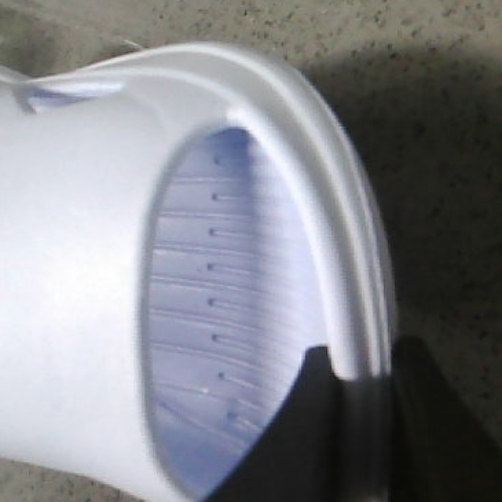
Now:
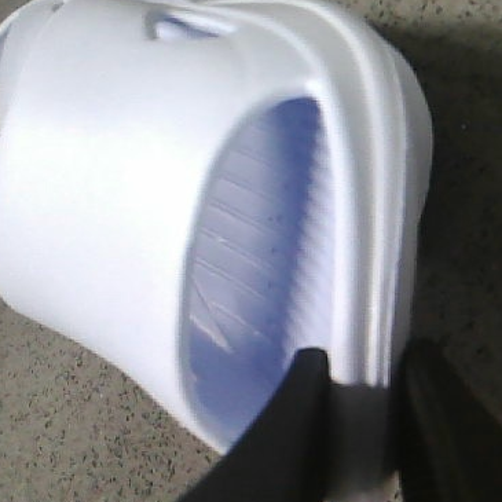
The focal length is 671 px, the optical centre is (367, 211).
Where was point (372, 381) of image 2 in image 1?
moved
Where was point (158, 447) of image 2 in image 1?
hidden
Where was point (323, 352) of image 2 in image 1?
on the gripper
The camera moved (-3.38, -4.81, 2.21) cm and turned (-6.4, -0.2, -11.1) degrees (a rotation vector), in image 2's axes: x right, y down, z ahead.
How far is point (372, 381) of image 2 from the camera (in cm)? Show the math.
Match in image 1: it moved, so can't triangulate
Estimated depth ≈ 10.3 cm
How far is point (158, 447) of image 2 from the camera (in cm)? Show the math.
Match in image 1: hidden, so can't triangulate
Estimated depth ≈ 27.3 cm
